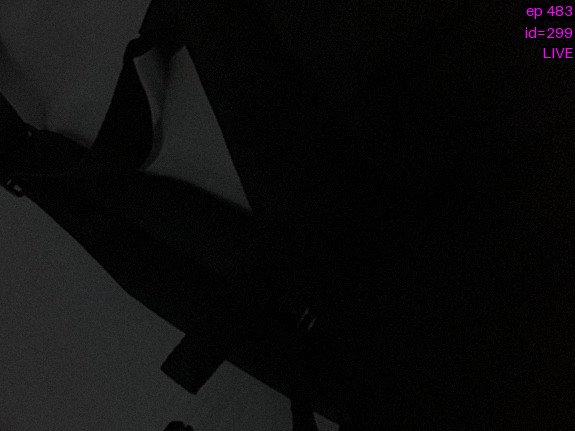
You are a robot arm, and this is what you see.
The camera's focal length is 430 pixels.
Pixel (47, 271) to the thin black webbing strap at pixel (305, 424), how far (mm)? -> Around 130 millimetres
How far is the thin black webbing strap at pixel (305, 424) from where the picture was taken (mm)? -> Around 98 millimetres
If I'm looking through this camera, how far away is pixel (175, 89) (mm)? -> Around 167 millimetres
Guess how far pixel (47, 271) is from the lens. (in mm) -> Around 164 millimetres
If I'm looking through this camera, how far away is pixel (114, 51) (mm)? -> Around 181 millimetres
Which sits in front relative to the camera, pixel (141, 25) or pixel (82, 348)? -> Pixel (82, 348)
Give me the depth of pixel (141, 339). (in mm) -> Around 146 millimetres
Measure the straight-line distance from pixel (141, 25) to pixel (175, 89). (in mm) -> Around 43 millimetres
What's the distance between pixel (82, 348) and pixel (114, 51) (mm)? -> Around 134 millimetres
